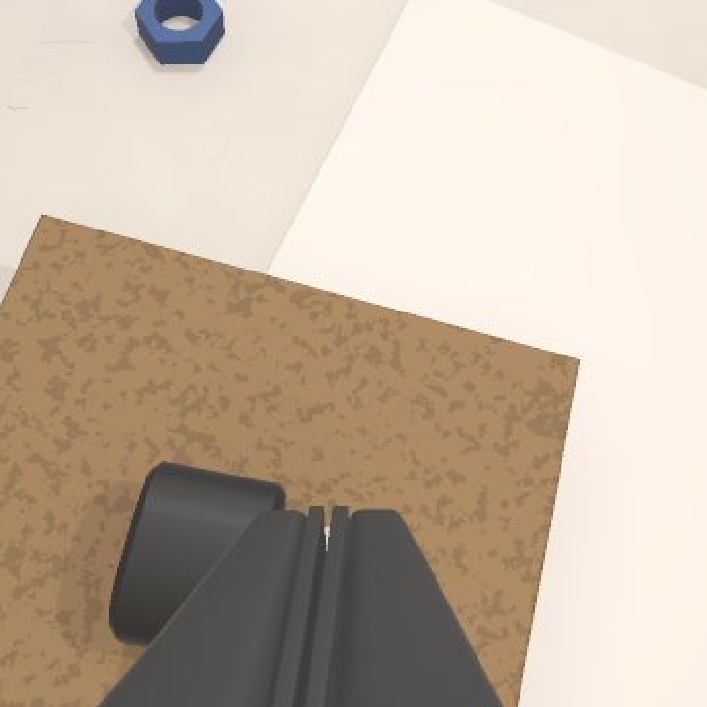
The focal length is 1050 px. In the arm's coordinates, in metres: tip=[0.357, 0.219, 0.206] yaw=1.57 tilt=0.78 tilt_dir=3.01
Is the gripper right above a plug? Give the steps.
Plug: pixel (180, 541)
Going straight down, the gripper lands at: (300, 653)
Error right in the image ~ -0.025 m
Error up in the image ~ 0.019 m
Image right, in the arm's axes = (cos(yaw), sin(yaw)) = (cos(1.57), sin(1.57)) = (0.001, 1.000)
Image up, in the arm's axes = (-sin(yaw), cos(yaw)) = (-1.000, 0.001)
Move = error right * image right + error up * image up = -0.025 * (0.001, 1.000) + 0.019 * (-1.000, 0.001) = (-0.019, -0.025) m
Target = tip + move = (0.357, 0.219) + (-0.019, -0.025) = (0.338, 0.194) m
Length of the move = sqrt((-0.019)**2 + (-0.025)**2) = 0.031 m
Lined up (within 0.02 m)? 0.031 >= 0.02, so no
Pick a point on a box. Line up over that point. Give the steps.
Box: pixel (202, 391)
Going straight down, the gripper lands at: (300, 653)
Error right in the image ~ -0.027 m
Error up in the image ~ 0.063 m
Image right, in the arm's axes = (cos(yaw), sin(yaw)) = (cos(1.57), sin(1.57)) = (0.001, 1.000)
Image up, in the arm's axes = (-sin(yaw), cos(yaw)) = (-1.000, 0.001)
Move = error right * image right + error up * image up = -0.027 * (0.001, 1.000) + 0.063 * (-1.000, 0.001) = (-0.063, -0.027) m
Target = tip + move = (0.357, 0.219) + (-0.063, -0.027) = (0.294, 0.192) m
Length of the move = sqrt((-0.063)**2 + (-0.027)**2) = 0.069 m
Already lined up (within 0.02 m)? 0.069 >= 0.02, so no
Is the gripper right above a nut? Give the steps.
Nut: pixel (174, 4)
Going straight down, the gripper lands at: (300, 653)
Error right in the image ~ -0.052 m
Error up in the image ~ 0.219 m
Image right, in the arm's axes = (cos(yaw), sin(yaw)) = (cos(1.57), sin(1.57)) = (0.001, 1.000)
Image up, in the arm's axes = (-sin(yaw), cos(yaw)) = (-1.000, 0.001)
Move = error right * image right + error up * image up = -0.052 * (0.001, 1.000) + 0.219 * (-1.000, 0.001) = (-0.219, -0.052) m
Target = tip + move = (0.357, 0.219) + (-0.219, -0.052) = (0.138, 0.167) m
Length of the move = sqrt((-0.219)**2 + (-0.052)**2) = 0.225 m
Lined up (within 0.02 m)? 0.225 >= 0.02, so no
